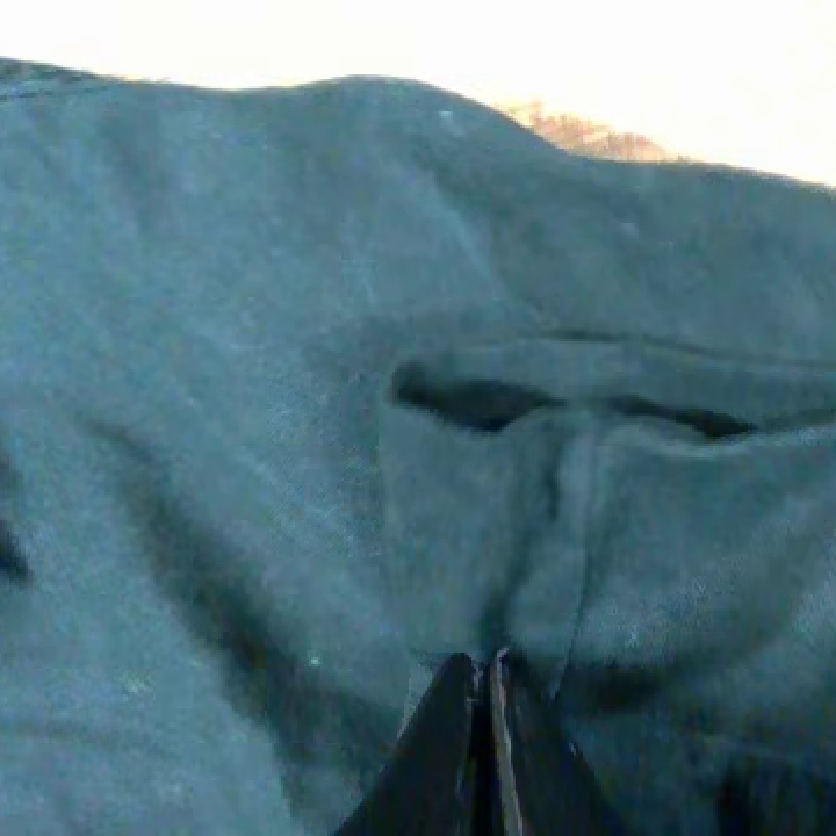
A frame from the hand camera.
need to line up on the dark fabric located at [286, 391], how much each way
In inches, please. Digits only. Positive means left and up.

1.3, 0.9

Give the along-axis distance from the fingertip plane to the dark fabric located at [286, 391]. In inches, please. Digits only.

1.7

